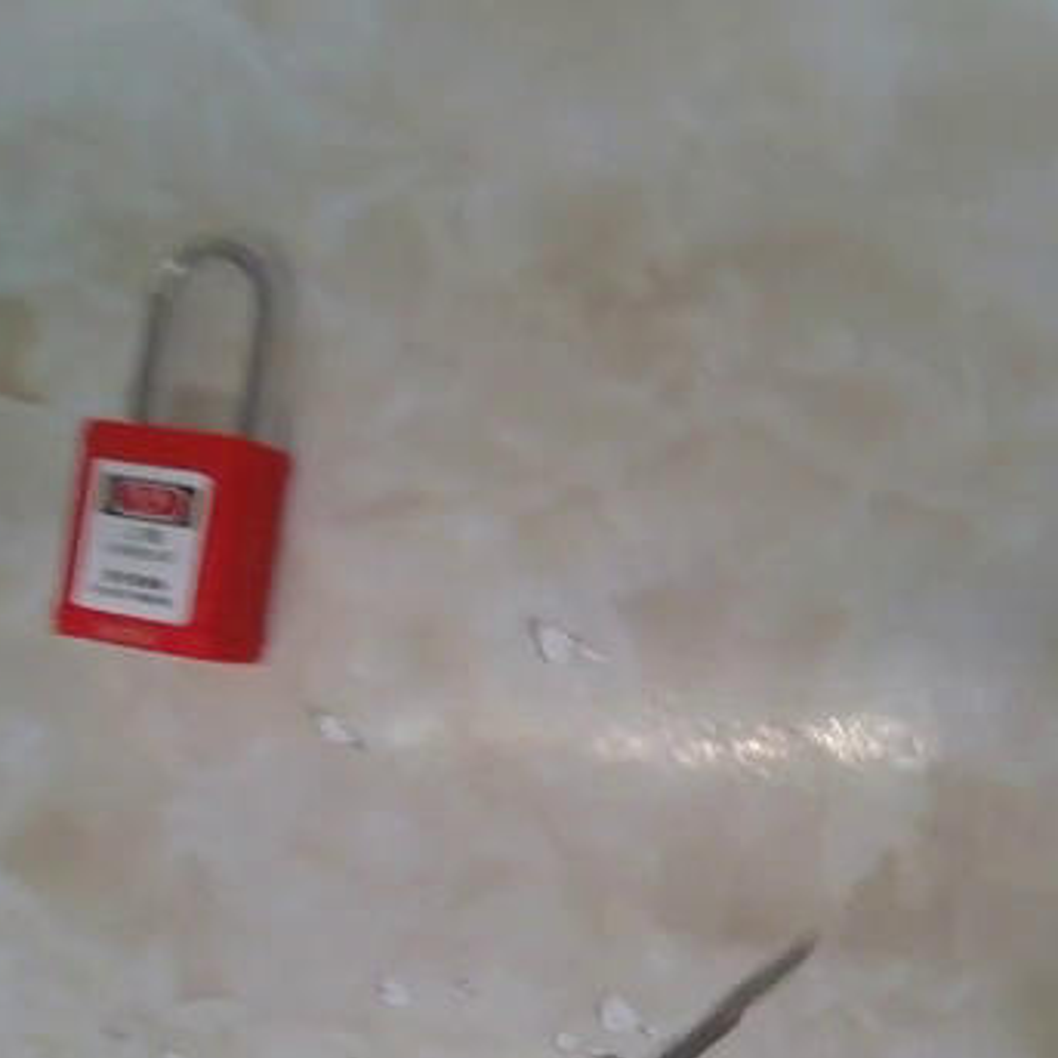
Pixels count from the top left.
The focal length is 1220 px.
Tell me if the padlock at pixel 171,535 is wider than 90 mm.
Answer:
no
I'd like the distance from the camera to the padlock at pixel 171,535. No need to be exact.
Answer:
around 9 in
